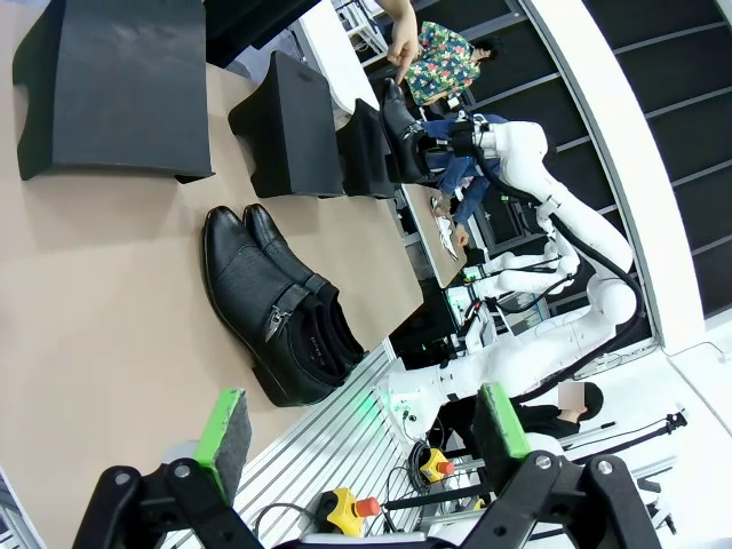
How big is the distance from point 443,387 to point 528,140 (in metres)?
0.664

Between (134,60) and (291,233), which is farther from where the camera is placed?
(291,233)

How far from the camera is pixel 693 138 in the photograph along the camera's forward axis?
3.439 m

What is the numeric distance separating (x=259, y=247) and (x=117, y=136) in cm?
25.4

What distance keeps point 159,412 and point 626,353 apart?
5.259m

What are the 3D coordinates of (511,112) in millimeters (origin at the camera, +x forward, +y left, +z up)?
(4458, -1741, 2004)

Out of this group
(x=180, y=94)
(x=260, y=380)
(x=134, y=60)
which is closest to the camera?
(x=134, y=60)

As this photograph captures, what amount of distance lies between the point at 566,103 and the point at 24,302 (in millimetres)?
5125

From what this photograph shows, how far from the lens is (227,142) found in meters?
0.606

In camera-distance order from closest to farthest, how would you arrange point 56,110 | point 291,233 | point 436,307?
point 56,110
point 291,233
point 436,307

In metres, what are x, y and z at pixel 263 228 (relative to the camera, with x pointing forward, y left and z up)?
(0.554, 0.139, 0.072)

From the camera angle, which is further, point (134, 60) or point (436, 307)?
point (436, 307)

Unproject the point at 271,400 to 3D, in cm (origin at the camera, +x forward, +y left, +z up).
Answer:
(50.6, 12.0, -15.3)

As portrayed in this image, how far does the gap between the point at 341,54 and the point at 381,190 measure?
747 mm

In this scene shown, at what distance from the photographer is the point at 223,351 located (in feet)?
1.519

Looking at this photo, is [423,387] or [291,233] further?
[423,387]

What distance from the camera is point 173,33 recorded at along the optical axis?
0.381 metres

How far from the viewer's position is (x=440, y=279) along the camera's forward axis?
2157 millimetres

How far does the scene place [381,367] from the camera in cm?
117.4

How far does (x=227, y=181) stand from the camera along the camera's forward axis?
1.883 ft

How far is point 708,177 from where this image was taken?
3.472 m

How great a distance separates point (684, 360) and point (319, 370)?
4799mm

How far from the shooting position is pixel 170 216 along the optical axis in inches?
17.83
